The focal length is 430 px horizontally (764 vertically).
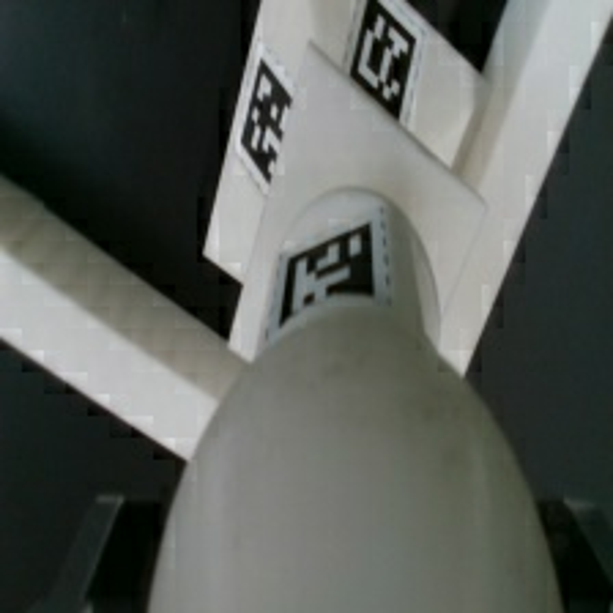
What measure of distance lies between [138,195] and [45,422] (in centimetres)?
8.3

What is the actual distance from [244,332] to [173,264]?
0.236 ft

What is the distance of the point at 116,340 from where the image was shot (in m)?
0.166

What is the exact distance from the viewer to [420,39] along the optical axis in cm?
15.7

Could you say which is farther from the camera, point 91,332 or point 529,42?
point 91,332

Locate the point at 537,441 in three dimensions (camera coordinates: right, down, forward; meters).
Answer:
(0.113, 0.039, 0.216)

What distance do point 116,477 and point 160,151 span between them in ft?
0.321

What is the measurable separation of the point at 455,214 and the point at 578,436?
0.461 feet

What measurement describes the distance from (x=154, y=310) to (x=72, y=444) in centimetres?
6.9

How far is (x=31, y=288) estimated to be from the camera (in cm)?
16.0

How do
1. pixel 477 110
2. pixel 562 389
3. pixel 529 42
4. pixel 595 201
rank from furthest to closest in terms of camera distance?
pixel 562 389, pixel 595 201, pixel 477 110, pixel 529 42

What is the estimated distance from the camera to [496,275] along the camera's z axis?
6.29 inches

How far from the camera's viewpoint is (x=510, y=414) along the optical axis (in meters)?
0.212

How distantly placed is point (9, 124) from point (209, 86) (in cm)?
8.1

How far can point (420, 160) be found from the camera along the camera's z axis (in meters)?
0.120

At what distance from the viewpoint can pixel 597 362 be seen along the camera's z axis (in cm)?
20.6

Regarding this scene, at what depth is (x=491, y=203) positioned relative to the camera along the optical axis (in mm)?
154

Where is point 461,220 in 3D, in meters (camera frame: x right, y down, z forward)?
(0.043, -0.013, 0.123)

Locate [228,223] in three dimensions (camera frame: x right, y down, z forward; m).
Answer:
(-0.033, -0.018, 0.172)

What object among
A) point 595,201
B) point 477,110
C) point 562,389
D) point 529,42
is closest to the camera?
point 529,42

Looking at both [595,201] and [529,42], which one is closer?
[529,42]

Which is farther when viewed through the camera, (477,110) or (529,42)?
(477,110)

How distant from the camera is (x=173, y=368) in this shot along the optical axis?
0.170 metres
